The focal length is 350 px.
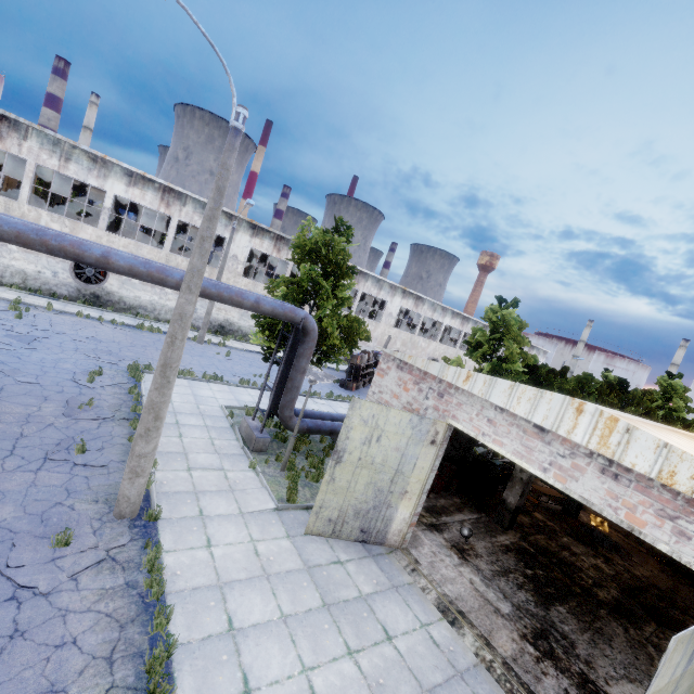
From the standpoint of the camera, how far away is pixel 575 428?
673 cm

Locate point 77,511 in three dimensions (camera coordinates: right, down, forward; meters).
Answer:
(-5.69, 3.47, 7.32)

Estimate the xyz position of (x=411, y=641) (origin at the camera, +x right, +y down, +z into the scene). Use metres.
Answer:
(1.32, 6.04, 7.12)

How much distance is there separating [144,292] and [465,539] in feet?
86.8

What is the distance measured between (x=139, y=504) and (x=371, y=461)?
546 centimetres

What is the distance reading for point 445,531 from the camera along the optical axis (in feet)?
37.5

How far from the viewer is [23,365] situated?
12875 mm

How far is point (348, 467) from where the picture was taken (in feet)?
29.2

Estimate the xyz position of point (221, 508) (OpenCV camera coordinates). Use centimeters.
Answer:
(-327, 420, 905)

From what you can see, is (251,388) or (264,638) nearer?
(264,638)

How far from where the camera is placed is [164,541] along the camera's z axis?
744cm

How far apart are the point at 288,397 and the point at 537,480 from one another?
53.3 ft

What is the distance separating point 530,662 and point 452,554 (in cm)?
302

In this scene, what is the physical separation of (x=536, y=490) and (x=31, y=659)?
16.9 m

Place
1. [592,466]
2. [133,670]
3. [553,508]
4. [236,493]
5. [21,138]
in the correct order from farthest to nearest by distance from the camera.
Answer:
[21,138], [553,508], [236,493], [592,466], [133,670]

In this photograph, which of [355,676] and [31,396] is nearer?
[355,676]

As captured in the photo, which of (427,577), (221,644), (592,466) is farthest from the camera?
(427,577)

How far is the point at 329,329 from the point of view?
572 inches

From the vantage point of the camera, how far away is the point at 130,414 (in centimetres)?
1199

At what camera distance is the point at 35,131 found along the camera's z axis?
2098 cm

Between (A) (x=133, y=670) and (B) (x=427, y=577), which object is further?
(B) (x=427, y=577)

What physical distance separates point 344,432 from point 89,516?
5.77m

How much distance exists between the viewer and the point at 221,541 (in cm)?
797
